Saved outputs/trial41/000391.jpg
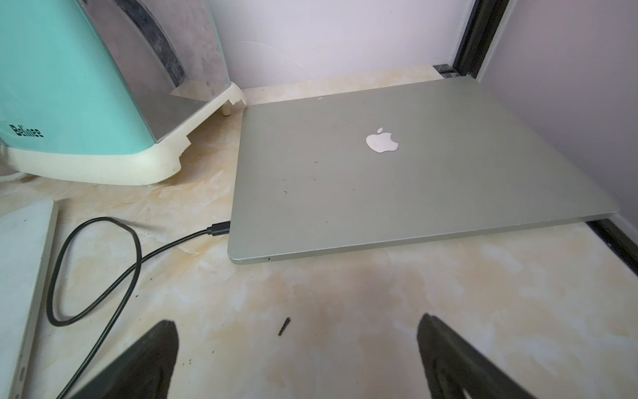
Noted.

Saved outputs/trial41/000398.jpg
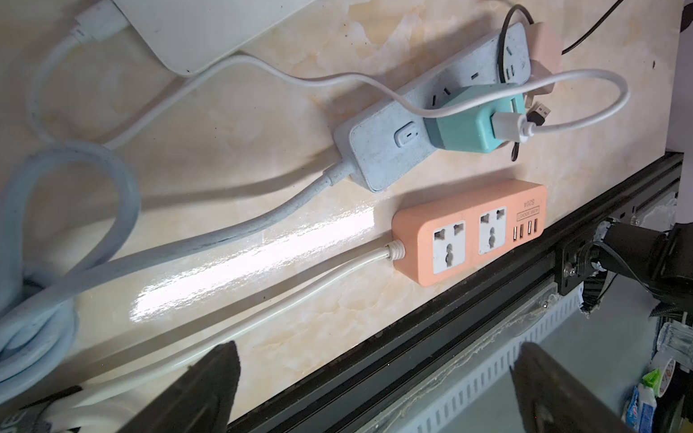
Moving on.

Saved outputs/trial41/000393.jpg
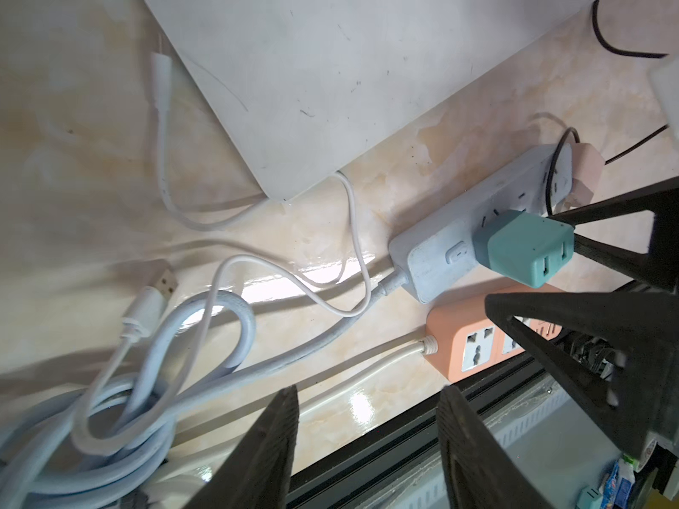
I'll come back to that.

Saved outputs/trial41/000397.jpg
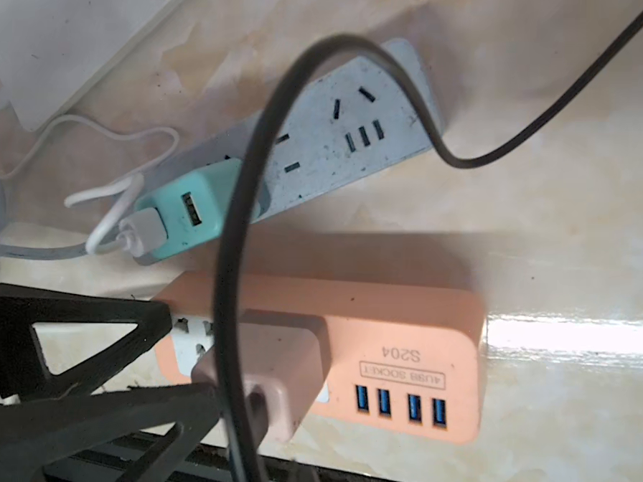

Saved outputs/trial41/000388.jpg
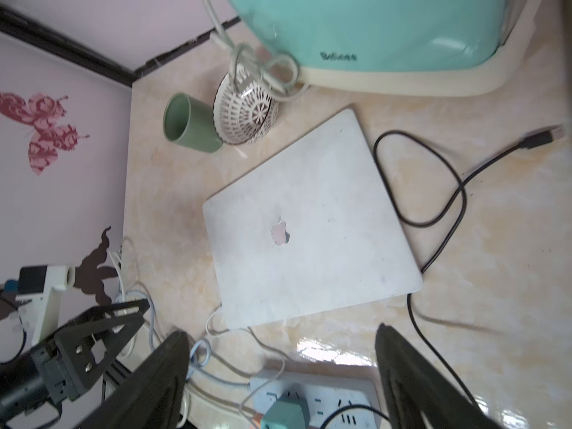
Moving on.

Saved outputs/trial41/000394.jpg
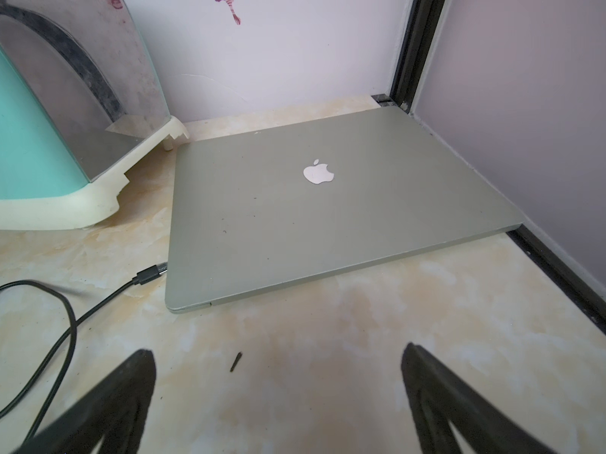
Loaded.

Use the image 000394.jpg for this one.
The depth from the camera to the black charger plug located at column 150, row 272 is 213 mm.
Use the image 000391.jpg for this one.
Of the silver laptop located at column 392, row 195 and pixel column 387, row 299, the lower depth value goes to pixel column 387, row 299.
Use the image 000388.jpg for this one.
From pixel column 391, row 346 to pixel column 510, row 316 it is 226 mm.
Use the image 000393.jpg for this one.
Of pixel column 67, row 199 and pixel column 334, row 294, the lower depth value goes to pixel column 67, row 199.
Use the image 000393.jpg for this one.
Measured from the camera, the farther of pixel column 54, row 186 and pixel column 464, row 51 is pixel column 464, row 51.
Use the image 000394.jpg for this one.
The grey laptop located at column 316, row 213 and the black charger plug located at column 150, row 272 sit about 161 mm from each other.
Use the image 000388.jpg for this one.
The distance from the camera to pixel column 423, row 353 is 262 mm.
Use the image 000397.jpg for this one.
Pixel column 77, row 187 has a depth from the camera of 302 mm.
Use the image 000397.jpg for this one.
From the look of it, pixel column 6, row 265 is 342 mm from the camera.
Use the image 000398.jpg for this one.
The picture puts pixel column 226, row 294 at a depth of 188 mm.
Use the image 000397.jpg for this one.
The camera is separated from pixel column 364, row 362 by 206 mm.
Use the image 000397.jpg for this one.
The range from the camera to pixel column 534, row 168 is 215 mm.
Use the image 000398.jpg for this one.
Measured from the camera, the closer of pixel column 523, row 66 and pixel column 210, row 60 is pixel column 210, row 60.
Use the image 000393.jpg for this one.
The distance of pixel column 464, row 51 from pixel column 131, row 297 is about 223 mm.
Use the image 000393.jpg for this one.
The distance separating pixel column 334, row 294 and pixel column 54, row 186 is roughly 140 mm.
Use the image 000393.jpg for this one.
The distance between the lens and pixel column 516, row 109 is 213 mm.
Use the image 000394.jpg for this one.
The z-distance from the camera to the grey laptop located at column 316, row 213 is 259 mm.
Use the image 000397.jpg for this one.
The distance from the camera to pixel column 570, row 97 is 206 mm.
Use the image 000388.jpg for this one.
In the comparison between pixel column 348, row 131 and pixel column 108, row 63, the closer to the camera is pixel column 348, row 131.
